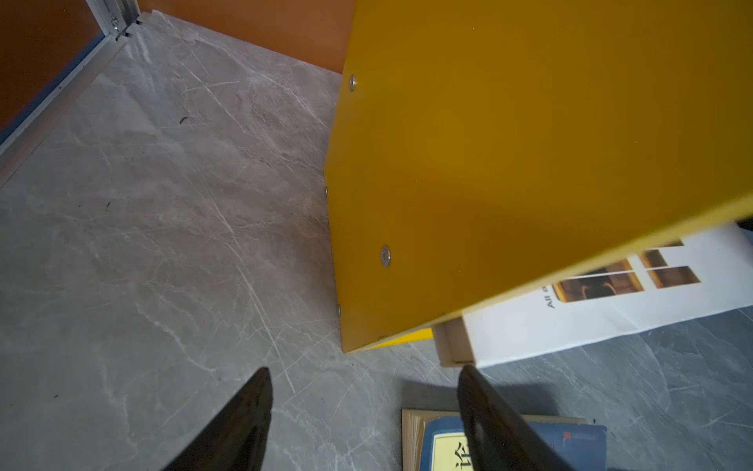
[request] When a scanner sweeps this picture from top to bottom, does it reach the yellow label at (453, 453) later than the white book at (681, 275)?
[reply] yes
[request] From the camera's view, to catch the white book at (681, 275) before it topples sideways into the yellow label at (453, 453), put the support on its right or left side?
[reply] left
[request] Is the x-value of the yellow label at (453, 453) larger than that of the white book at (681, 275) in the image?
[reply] no
